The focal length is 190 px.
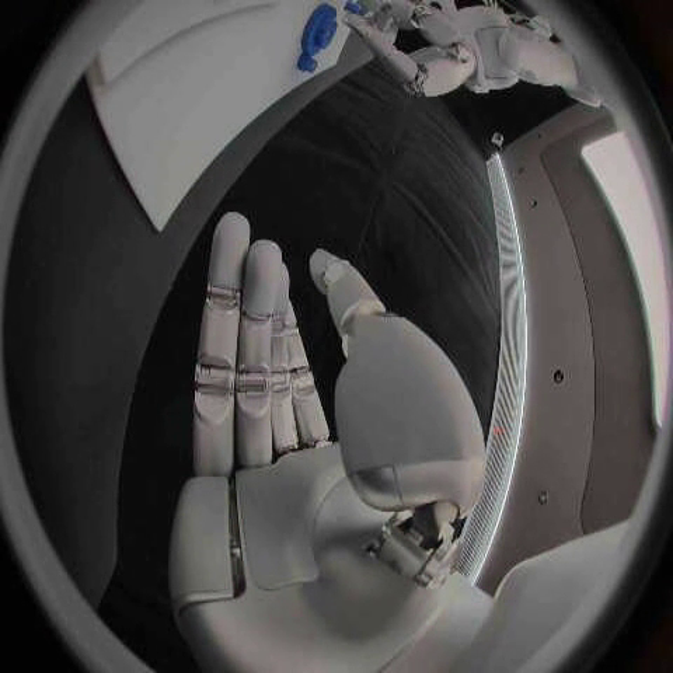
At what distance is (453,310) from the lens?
0.947m

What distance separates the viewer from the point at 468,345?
3.274 feet

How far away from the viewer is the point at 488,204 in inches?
56.72

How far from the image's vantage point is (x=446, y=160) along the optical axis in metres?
1.114

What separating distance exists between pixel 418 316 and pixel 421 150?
3.200 ft

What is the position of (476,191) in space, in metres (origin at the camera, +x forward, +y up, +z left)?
(1.303, 1.119, -1.376)

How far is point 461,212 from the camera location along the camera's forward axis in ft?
3.625

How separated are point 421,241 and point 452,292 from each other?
12.30 inches

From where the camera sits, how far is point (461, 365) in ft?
3.134

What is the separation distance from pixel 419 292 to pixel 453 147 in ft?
4.950

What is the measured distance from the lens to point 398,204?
0.810m

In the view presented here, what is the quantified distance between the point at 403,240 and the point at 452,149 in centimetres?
133.9

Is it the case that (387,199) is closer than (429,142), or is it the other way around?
(387,199)

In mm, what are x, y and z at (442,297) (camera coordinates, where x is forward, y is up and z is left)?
(909, 163, -587)

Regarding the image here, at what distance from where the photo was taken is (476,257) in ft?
3.703

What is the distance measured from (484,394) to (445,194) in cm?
115.8

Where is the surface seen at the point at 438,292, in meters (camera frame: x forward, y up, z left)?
(0.898, 0.184, -0.554)

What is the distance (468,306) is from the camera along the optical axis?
1026mm

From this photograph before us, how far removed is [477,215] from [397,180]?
1.033 m
